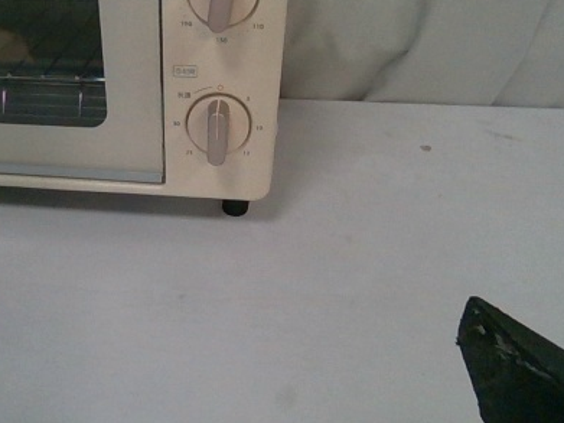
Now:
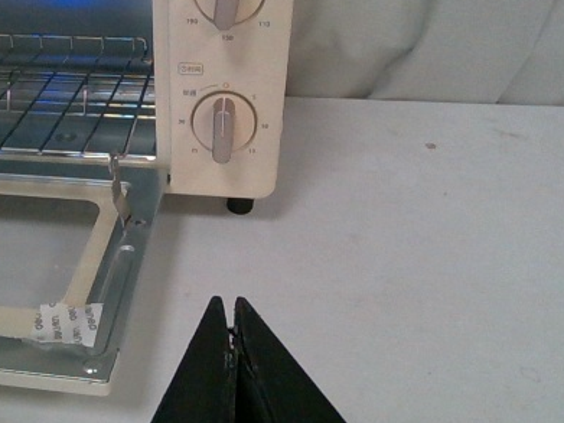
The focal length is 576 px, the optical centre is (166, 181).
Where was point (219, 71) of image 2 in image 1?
[214, 73]
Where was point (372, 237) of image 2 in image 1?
[367, 239]
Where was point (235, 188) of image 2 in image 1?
[230, 190]
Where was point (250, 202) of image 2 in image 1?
[245, 204]
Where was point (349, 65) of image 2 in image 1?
[345, 67]
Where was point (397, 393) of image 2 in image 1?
[391, 395]
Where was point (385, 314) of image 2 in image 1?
[380, 315]
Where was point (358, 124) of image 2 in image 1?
[353, 127]
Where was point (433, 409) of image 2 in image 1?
[427, 411]
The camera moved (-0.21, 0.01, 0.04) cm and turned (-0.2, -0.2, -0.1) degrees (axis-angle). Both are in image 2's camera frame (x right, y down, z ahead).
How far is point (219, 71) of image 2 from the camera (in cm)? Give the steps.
Same point in image 1: (214, 73)
Lens distortion: small
Corrected for the turn = (214, 73) rotated by (0.2, 0.2, 0.1) degrees = (216, 71)
Disparity in x = 216 - 219 = -3 px, too small to triangulate
Estimated depth ~ 30.6 cm
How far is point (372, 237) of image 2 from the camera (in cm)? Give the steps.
Same point in image 1: (367, 239)
Lens distortion: small
Corrected for the turn = (367, 239) rotated by (0.2, 0.2, 0.1) degrees = (369, 237)
Disparity in x = 369 - 372 = -3 px, too small to triangulate
Estimated depth ~ 36.6 cm
